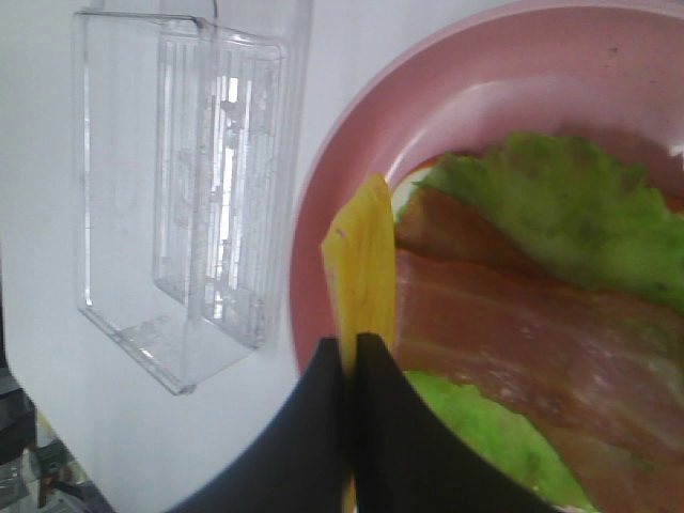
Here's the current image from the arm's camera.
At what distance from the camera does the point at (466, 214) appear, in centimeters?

The depth is 17.5 cm.

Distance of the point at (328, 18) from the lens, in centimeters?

I'd estimate 24.3 cm.

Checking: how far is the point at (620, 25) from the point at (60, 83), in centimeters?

Straight line: 44.2 cm.

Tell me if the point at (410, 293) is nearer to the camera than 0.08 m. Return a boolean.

False

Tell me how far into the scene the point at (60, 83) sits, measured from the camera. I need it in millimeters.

450 mm, roughly.

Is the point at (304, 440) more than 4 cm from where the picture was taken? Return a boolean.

True

